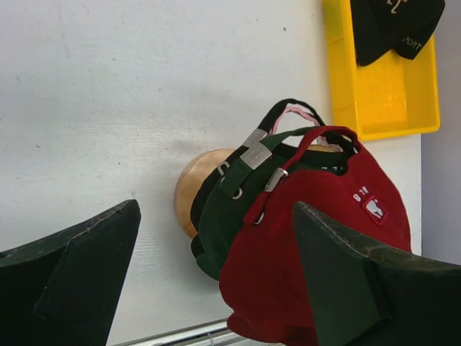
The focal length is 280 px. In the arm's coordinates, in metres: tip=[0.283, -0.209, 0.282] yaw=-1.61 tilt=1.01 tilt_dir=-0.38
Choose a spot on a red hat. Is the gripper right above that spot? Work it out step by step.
Red hat: at (261, 279)
Spot straight below the gripper: (132, 194)
Error right in the image ~ 0.054 m
Error up in the image ~ -0.057 m
Image right, in the arm's axes = (cos(yaw), sin(yaw)) = (cos(-1.61), sin(-1.61)) = (-0.039, -0.999)
Image up, in the arm's axes = (-sin(yaw), cos(yaw)) = (0.999, -0.039)
Move = error right * image right + error up * image up = 0.054 * (-0.039, -0.999) + (-0.057) * (0.999, -0.039) = (-0.059, -0.052) m
Goal = tip + move = (0.283, -0.209) + (-0.059, -0.052) = (0.224, -0.261) m
Length of the move = sqrt((-0.059)**2 + (-0.052)**2) = 0.079 m
Lined up (within 0.02 m)? 0.079 >= 0.02, so no
